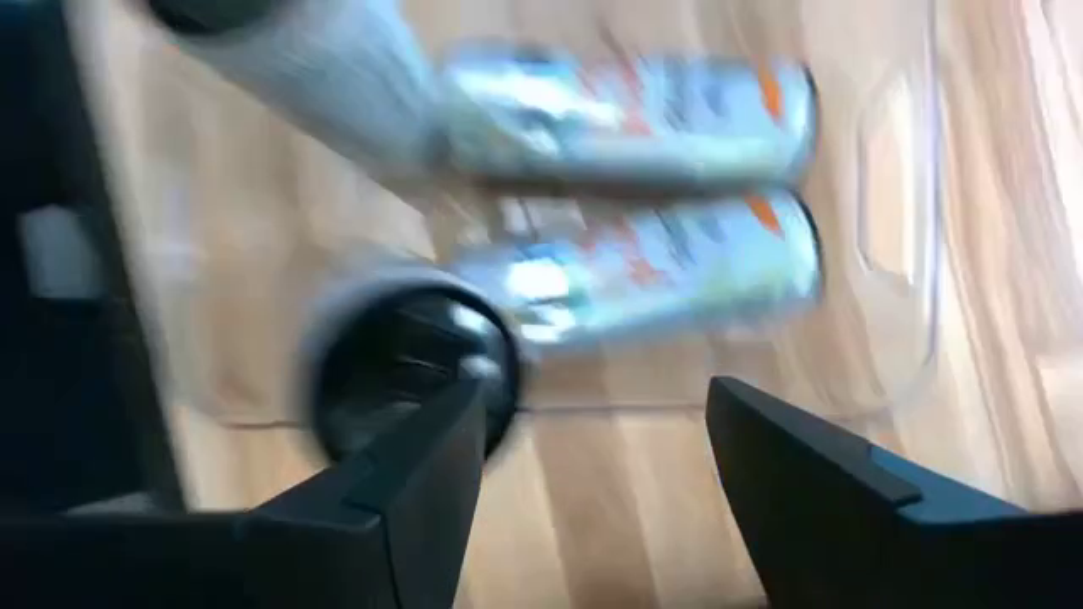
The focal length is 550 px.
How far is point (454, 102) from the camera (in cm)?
23.6
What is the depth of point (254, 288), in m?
0.29
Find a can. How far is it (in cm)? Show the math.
Pixel: (655, 120)
Endpoints: (447, 110), (814, 127)
Size in the image = sqrt((814 - 447)^2 + (127 - 110)^2) = 367 px
True size: about 16.2 cm
Depth = focal length * true size / size in the image = 550 * 16.2 / 367 = 24.3 cm
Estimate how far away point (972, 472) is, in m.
0.29
